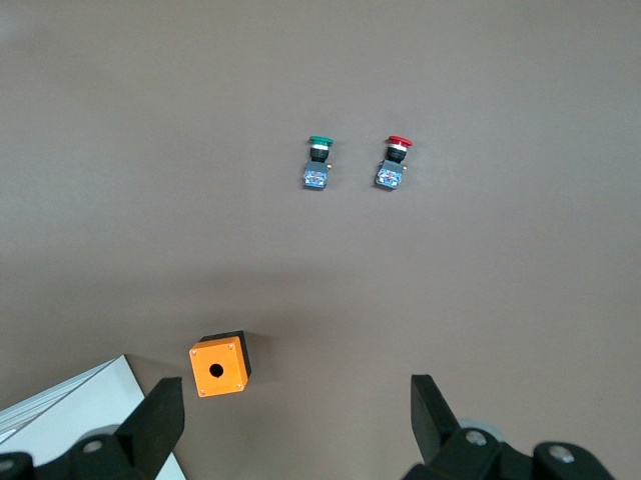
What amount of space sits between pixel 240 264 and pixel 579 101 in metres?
0.596

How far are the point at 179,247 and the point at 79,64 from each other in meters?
0.334

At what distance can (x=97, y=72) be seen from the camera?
0.618 m

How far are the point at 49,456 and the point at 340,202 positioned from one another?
0.502 metres

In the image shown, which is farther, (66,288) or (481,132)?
(66,288)

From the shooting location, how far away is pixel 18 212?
0.644 m

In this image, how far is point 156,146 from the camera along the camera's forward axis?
2.056ft

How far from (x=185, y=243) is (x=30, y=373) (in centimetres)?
36.4

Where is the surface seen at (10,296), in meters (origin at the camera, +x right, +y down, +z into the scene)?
(-0.536, 0.094, 0.658)

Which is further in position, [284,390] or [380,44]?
[284,390]

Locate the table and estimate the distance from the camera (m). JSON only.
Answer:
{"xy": [296, 419], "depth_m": 0.667}

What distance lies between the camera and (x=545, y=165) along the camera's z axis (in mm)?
611

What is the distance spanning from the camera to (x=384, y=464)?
0.672m

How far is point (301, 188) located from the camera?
627 millimetres

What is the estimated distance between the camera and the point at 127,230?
25.26 inches

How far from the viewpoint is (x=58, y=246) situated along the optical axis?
0.648m

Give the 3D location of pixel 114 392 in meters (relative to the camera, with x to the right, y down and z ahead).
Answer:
(-0.324, 0.235, 0.598)
